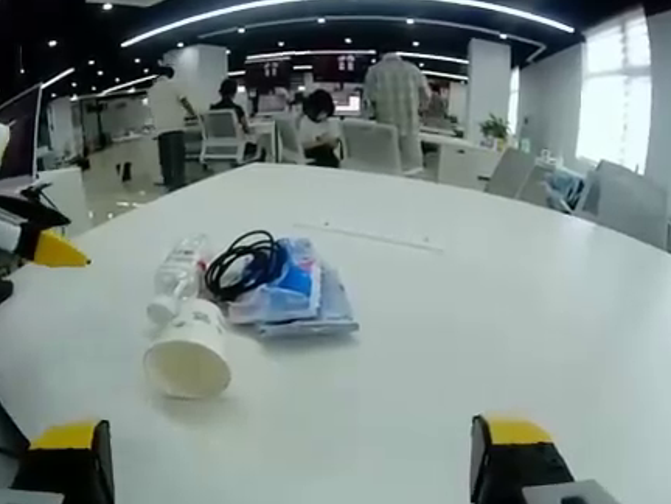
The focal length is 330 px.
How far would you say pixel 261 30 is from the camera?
16.383 ft

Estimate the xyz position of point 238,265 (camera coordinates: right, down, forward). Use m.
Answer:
(-0.140, 0.018, 0.462)

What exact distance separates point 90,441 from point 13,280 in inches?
24.02

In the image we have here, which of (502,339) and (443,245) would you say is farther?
(443,245)

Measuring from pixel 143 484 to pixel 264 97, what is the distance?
399.8cm

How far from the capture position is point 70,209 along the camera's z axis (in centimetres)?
159.1

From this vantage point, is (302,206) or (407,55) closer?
(302,206)

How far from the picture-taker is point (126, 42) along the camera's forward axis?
408.7 centimetres

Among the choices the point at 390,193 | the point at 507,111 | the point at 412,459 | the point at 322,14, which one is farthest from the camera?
the point at 507,111

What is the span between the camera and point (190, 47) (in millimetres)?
4767

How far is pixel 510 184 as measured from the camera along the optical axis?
1.36m

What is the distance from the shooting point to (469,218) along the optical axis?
0.77m

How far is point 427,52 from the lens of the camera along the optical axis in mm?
5043

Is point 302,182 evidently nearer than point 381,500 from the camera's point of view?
No

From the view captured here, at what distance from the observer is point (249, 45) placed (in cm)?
523.4

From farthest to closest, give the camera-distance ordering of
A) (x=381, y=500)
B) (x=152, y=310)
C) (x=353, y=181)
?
(x=353, y=181) > (x=152, y=310) > (x=381, y=500)

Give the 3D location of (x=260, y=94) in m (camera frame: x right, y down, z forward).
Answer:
(-0.836, -1.913, 3.548)

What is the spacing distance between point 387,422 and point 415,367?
7.7 centimetres

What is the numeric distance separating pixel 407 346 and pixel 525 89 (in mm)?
6252

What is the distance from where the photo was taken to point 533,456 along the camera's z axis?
0.07 meters

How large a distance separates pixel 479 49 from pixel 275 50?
3.65m

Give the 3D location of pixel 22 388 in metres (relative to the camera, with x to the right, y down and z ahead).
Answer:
(-0.329, 0.139, 0.205)

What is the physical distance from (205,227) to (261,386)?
42.7 cm
